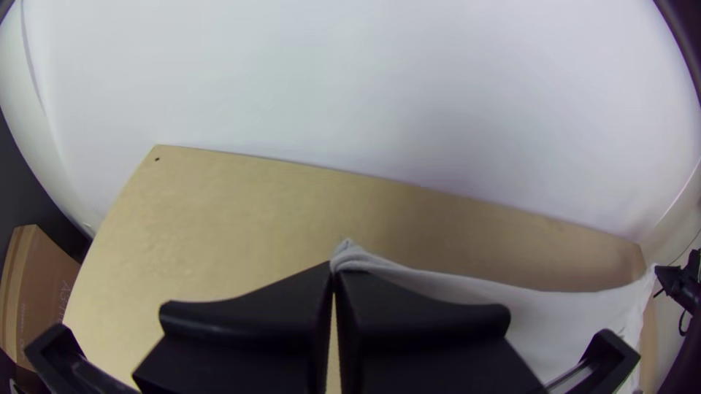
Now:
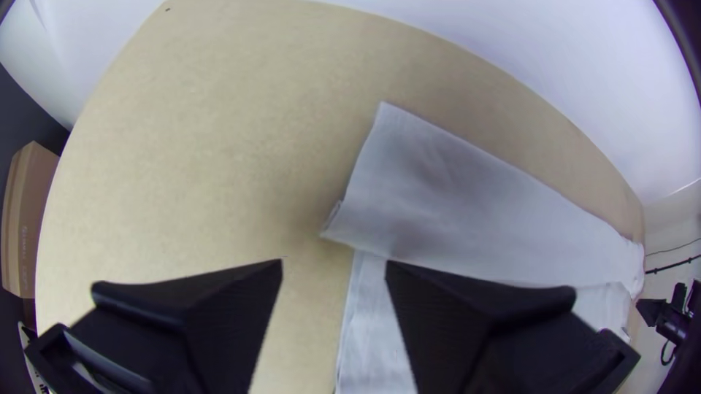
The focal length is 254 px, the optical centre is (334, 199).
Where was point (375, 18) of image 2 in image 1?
[351, 178]
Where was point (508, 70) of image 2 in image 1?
[485, 194]
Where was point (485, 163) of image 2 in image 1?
hidden
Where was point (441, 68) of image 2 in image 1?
[415, 225]
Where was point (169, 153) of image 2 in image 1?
hidden
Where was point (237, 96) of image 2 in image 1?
[227, 284]
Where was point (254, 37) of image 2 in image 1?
[237, 214]
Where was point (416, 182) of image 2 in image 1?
hidden
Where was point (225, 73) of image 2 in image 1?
[214, 256]
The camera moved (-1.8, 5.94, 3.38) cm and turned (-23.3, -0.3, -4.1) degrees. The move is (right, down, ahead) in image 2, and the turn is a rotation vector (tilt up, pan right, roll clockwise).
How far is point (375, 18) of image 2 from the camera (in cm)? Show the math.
Match in image 1: (351, 178)
Lens distortion: too large to triangulate
Depth by eye ~ 21.1 cm
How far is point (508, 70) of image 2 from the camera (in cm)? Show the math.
Match in image 1: (485, 194)
Lens distortion: too large to triangulate
Depth by eye ~ 23.8 cm
